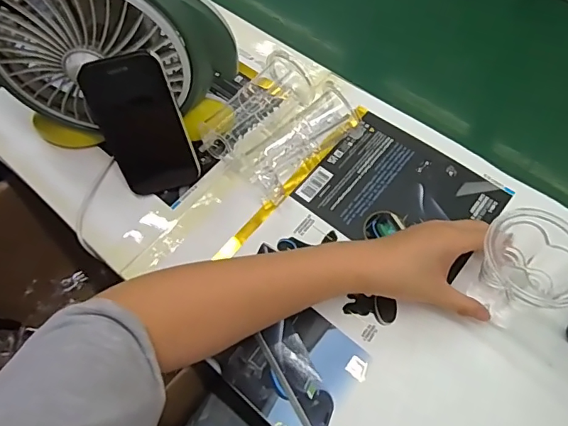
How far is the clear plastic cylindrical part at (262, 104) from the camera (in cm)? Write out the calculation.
Edges: (299, 63), (211, 156)
Actual size ≈ 14.3 cm
Size in the image = sqrt((299 - 211)^2 + (156 - 63)^2) = 128 px
Focal length ≈ 480 px
Distance from the camera = focal length * actual size / size in the image = 480 * 14.3 / 128 = 53.6 cm
